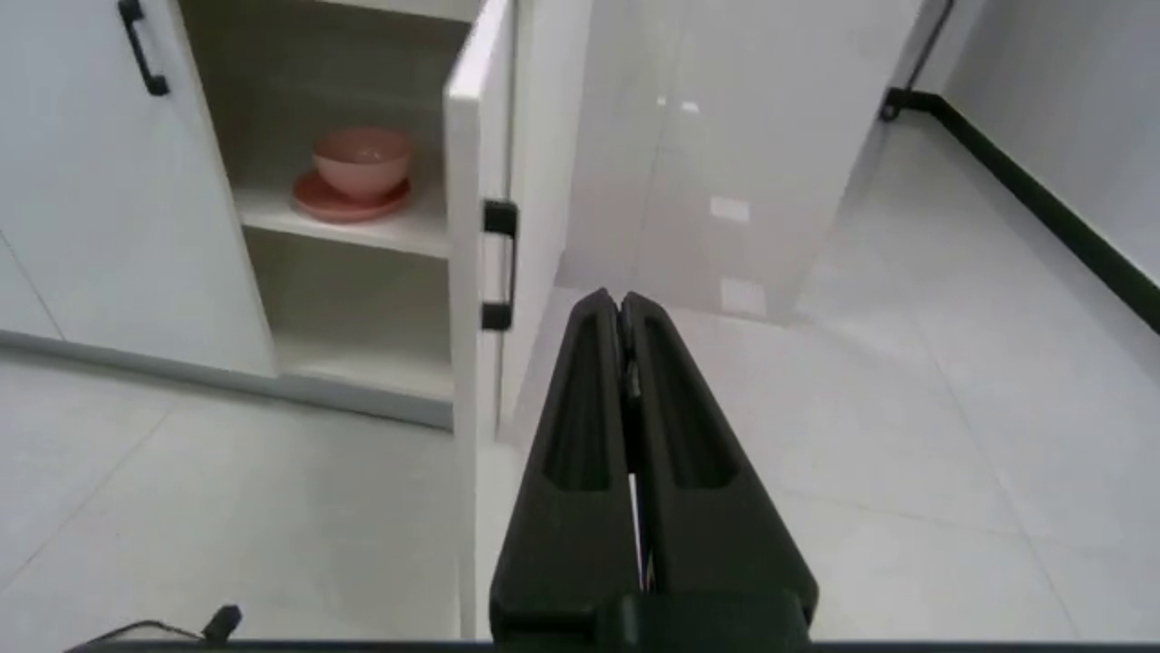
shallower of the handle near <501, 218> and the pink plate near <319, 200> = the handle
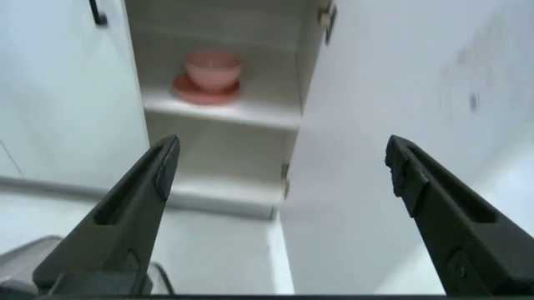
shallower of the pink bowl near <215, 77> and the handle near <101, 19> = the handle
